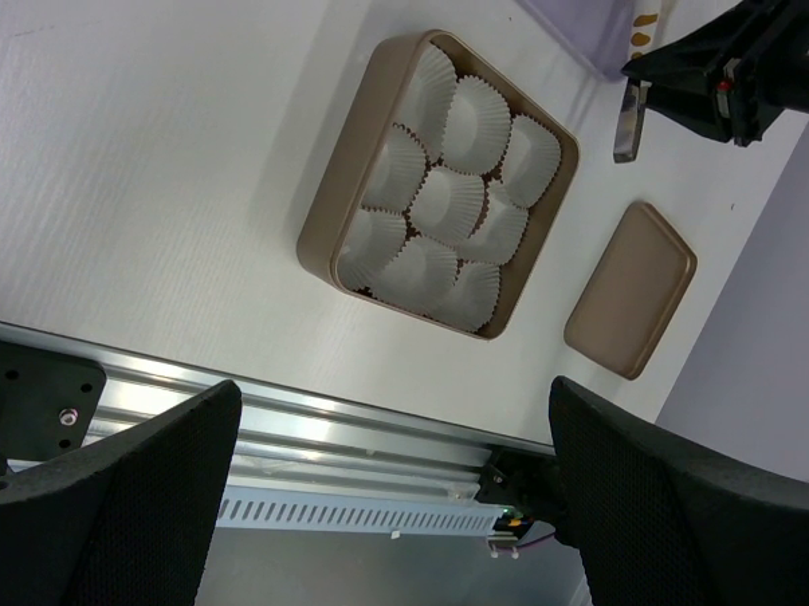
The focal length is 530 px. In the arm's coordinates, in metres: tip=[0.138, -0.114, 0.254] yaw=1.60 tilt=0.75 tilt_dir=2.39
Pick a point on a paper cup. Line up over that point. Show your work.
Paper cup: pixel (478, 117)
Where the gripper would land: (186, 240)
Error right in the image ~ 0.231 m
Error up in the image ~ 0.075 m
Image right, in the arm's axes = (cos(yaw), sin(yaw)) = (cos(1.60), sin(1.60)) = (-0.029, 1.000)
Image up, in the arm's axes = (-sin(yaw), cos(yaw)) = (-1.000, -0.029)
Move = error right * image right + error up * image up = 0.231 * (-0.029, 1.000) + 0.075 * (-1.000, -0.029) = (-0.082, 0.229) m
Target = tip + move = (0.138, -0.114) + (-0.082, 0.229) = (0.056, 0.115) m
Distance to move = sqrt((-0.082)**2 + 0.229**2) = 0.243 m
Lined up before moving (within 0.02 m)? 0.243 >= 0.02, so no
